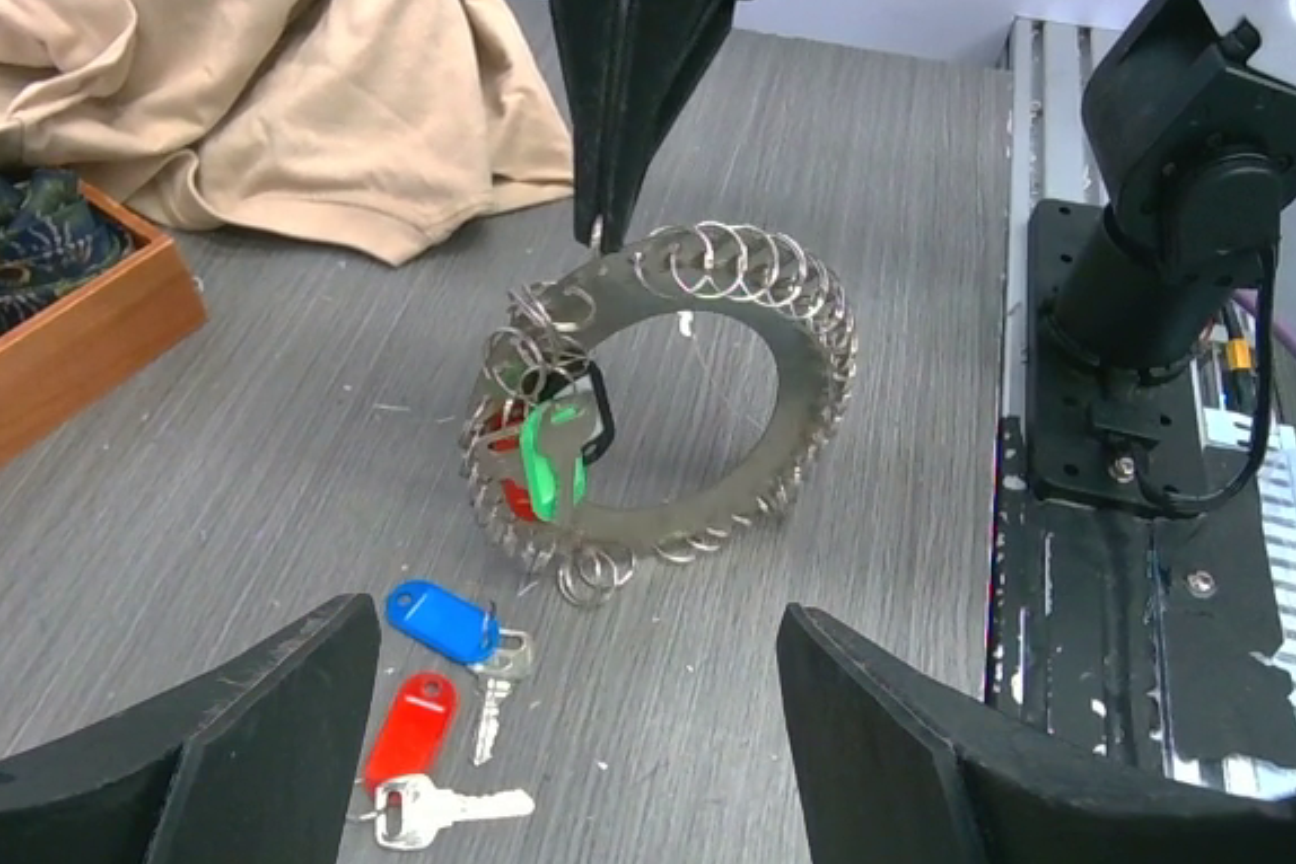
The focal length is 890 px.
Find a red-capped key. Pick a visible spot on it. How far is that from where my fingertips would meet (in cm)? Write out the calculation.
Where the fingertips would meet: pixel (574, 617), depth ≈ 14.9 cm
Red-capped key: pixel (423, 704), depth ≈ 32.0 cm
Forward = object depth − fingertip depth = 32.0 − 14.9 = 17.1 cm
Right of the fingertips ≈ -5.7 cm
Down from the fingertips ≈ 5.1 cm
Total distance = √(forward² + right² + down²) = √(17.1² + (-5.7)² + 5.1²) = 18.7 cm
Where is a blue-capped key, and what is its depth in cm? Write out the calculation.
Pixel: (459, 630)
Edge pixels: (430, 645), (457, 596)
Size in pixels = √((457 − 430)² + (645 − 596)²) = 56 px
Actual size ≈ 2.2 cm
Depth = focal length × actual size ÷ size in pixels = 890 × 2.2 ÷ 56 = 35.0 cm
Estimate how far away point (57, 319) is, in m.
0.37
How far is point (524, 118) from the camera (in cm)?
48.3
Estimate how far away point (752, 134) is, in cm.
52.7
